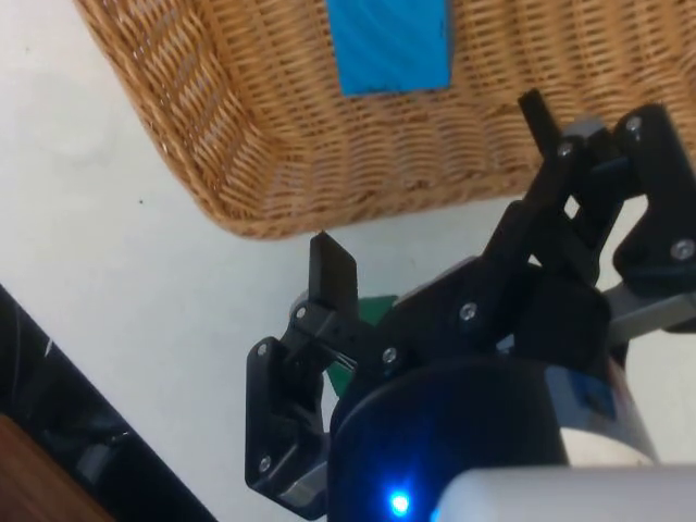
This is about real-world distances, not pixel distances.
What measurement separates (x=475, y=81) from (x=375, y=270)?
0.153 m

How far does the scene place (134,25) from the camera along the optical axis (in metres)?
0.320

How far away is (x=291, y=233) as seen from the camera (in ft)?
1.221

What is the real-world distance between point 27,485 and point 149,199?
52.2cm

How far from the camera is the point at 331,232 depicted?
0.439m

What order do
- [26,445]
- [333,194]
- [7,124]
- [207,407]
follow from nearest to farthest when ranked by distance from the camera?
[333,194]
[7,124]
[207,407]
[26,445]

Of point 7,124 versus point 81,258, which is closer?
point 7,124

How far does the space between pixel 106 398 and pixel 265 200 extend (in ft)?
1.057

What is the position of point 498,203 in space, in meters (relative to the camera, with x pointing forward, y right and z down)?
(0.401, 0.090, -0.042)

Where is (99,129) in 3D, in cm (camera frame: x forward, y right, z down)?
(42.6, -16.0, -9.1)

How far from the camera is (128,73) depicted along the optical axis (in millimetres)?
324

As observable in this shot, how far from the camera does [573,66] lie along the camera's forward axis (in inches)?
12.96

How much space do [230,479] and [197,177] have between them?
1.255 feet

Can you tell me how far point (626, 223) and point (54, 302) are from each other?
43.0 centimetres

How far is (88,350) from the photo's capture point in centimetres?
56.5

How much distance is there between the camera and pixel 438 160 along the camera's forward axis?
0.342 metres

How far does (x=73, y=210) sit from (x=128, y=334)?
118 millimetres

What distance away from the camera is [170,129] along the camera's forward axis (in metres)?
0.342

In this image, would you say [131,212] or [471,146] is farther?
[131,212]

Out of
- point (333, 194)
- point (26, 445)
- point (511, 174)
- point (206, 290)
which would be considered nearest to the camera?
point (511, 174)

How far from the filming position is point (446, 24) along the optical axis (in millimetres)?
284

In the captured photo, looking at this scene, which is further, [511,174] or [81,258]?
[81,258]

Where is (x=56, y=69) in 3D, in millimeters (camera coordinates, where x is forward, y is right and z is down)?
(405, -179, -124)
